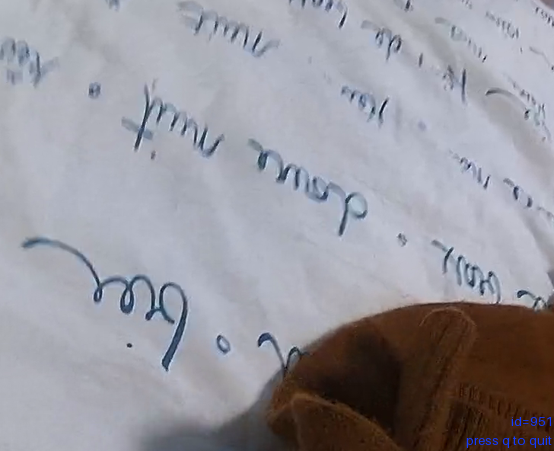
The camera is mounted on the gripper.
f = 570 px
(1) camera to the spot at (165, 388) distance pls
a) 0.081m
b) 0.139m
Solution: b
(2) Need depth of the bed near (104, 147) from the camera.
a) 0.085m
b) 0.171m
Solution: b
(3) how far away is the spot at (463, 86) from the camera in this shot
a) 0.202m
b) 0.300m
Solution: b
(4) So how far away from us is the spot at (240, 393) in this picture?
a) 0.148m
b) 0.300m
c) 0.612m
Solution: a
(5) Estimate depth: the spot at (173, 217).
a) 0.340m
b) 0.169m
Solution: b
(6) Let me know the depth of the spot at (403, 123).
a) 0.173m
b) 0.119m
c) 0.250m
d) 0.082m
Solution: c
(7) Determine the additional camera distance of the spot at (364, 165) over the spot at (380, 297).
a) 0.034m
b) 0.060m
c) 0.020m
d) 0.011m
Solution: a
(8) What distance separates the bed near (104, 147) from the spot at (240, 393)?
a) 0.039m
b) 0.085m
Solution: b
